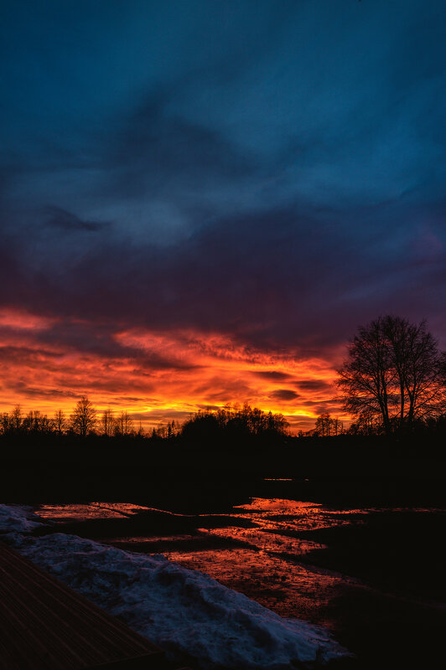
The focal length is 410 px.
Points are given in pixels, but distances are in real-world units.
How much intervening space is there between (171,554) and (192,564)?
0.68 m

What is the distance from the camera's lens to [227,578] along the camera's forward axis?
5.66 meters

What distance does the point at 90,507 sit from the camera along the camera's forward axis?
12438 mm

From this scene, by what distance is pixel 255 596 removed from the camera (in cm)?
496

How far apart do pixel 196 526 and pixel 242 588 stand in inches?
184

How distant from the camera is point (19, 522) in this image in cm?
842

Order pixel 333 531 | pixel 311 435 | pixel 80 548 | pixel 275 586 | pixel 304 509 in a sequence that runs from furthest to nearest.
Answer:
pixel 311 435
pixel 304 509
pixel 333 531
pixel 80 548
pixel 275 586

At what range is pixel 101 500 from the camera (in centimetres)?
1427

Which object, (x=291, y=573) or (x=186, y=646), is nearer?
(x=186, y=646)

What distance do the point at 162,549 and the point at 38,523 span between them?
3472 mm

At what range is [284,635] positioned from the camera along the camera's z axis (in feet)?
11.6

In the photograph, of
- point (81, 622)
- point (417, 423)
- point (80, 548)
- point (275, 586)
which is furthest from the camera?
point (417, 423)

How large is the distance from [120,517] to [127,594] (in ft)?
22.0

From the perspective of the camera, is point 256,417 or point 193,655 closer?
point 193,655

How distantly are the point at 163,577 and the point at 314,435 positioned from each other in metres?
76.5

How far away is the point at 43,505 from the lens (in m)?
12.4

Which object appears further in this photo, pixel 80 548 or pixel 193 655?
pixel 80 548

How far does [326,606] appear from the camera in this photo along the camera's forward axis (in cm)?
468

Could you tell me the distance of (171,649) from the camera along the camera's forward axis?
3.34 metres

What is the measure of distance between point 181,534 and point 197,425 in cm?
5600

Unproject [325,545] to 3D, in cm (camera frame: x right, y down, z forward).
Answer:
(198, 406, 789)

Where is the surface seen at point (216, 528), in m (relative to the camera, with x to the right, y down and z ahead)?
(-0.15, 4.48, 9.46)

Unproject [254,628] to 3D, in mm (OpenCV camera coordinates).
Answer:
(277, 2585, 3607)
